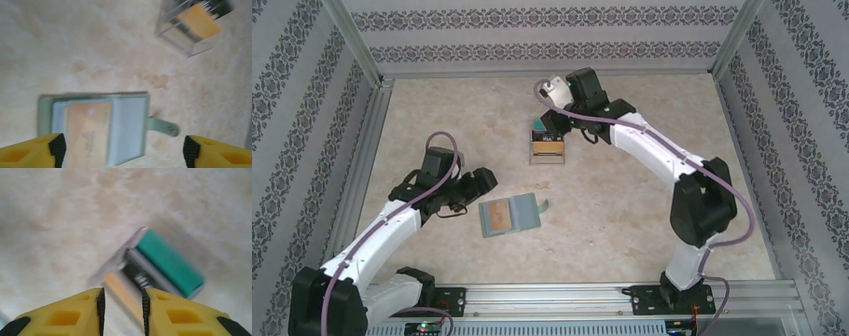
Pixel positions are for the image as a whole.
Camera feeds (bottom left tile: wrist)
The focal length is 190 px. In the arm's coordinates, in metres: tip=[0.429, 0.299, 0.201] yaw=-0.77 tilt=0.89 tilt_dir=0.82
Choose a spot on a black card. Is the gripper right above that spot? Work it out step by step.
Black card: at (137, 274)
Where the gripper would land: (126, 307)
Gap right in the image ≈ 0.014 m
Gap up in the image ≈ 0.037 m
Image right, in the arm's axes = (cos(yaw), sin(yaw)) = (cos(-0.77), sin(-0.77)) = (0.718, -0.696)
Image up, in the arm's axes = (-sin(yaw), cos(yaw)) = (0.696, 0.718)
Move = gap right × image right + gap up × image up = 0.014 × (0.718, -0.696) + 0.037 × (0.696, 0.718) = (0.036, 0.017) m
New position = tip + move = (0.429, 0.299) + (0.036, 0.017) = (0.465, 0.316) m
Distance to move = √(0.036² + 0.017²) = 0.040 m
Lined up (within 0.02 m)? 0.040 ≥ 0.02, so no
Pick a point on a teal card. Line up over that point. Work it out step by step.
Teal card: at (170, 263)
Where the gripper would land: (126, 307)
Gap right in the image ≈ 0.052 m
Gap up in the image ≈ 0.047 m
Image right, in the arm's axes = (cos(yaw), sin(yaw)) = (cos(-0.77), sin(-0.77)) = (0.718, -0.696)
Image up, in the arm's axes = (-sin(yaw), cos(yaw)) = (0.696, 0.718)
Move = gap right × image right + gap up × image up = 0.052 × (0.718, -0.696) + 0.047 × (0.696, 0.718) = (0.070, -0.002) m
New position = tip + move = (0.429, 0.299) + (0.070, -0.002) = (0.499, 0.297) m
Distance to move = √(0.070² + (-0.002)²) = 0.070 m
Lined up before moving (within 0.02 m)? 0.070 ≥ 0.02, so no
